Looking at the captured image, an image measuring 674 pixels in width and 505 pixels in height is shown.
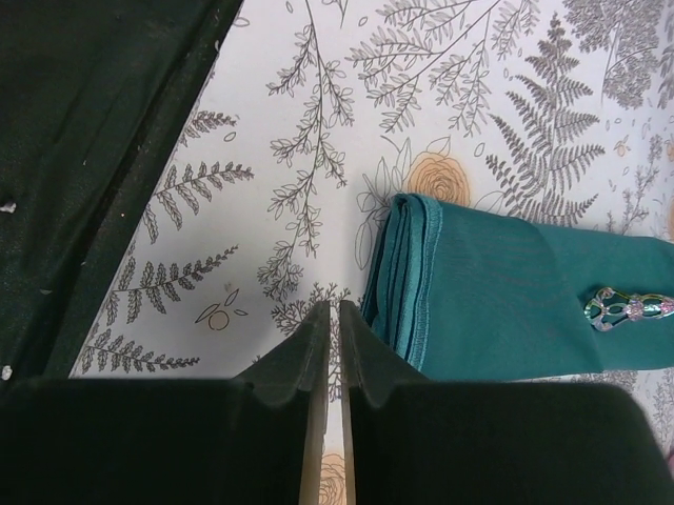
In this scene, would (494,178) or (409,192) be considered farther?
(494,178)

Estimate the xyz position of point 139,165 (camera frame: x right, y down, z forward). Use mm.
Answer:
(-67, -31, 139)

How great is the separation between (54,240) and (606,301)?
0.864 feet

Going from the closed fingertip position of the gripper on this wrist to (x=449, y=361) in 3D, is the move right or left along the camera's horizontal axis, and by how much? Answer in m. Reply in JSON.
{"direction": "right", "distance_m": 0.051}

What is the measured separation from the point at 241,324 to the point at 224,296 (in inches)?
0.50

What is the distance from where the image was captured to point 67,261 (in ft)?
0.430

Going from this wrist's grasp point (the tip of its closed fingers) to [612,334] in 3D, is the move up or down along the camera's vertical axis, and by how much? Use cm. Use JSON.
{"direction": "down", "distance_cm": 2.6}

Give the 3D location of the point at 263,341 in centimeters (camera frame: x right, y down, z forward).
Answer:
(-2.9, 3.3, 16.1)

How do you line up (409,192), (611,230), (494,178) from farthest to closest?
(611,230) → (494,178) → (409,192)

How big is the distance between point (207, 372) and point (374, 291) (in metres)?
0.075

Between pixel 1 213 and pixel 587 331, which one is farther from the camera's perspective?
pixel 587 331

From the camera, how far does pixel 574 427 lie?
0.103ft

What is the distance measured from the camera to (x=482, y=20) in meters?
0.208

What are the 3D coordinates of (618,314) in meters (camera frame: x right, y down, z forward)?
(0.160, 0.032, 0.232)

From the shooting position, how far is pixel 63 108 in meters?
0.128

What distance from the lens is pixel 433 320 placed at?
17.7cm

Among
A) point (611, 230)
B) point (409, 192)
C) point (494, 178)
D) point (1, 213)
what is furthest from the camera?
point (611, 230)

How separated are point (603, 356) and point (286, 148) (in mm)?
216

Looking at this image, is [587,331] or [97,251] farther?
[587,331]

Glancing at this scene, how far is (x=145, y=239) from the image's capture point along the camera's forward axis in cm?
14.0

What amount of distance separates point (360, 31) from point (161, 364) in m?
0.155

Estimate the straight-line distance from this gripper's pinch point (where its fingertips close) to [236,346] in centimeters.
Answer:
4.0

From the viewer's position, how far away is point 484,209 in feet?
0.699

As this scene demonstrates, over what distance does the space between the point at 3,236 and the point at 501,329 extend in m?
0.198

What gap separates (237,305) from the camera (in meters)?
0.156

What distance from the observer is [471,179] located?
0.208 metres

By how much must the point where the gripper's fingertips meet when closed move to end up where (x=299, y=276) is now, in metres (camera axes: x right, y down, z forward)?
(-0.014, -0.011, 0.018)
